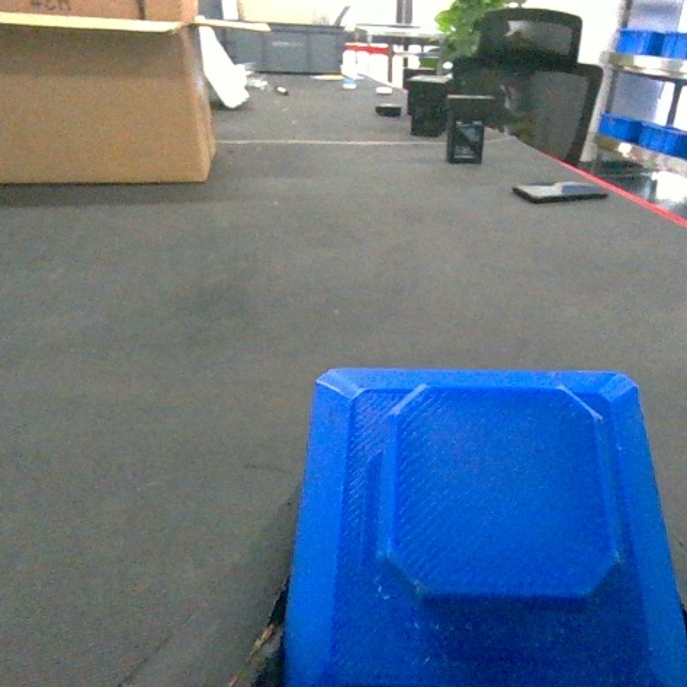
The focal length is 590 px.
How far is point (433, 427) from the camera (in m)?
0.070
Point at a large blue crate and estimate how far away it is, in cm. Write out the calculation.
Position in the image: (482, 548)
Edge pixels: (298, 533), (664, 533)
Span in the image = 664 - 298 = 366 px
True span ≈ 4.3 cm
Depth = focal length × true span / span in the image = 590 × 4.3 / 366 = 6.9 cm
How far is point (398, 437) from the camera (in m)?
0.069
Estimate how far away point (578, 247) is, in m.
0.853
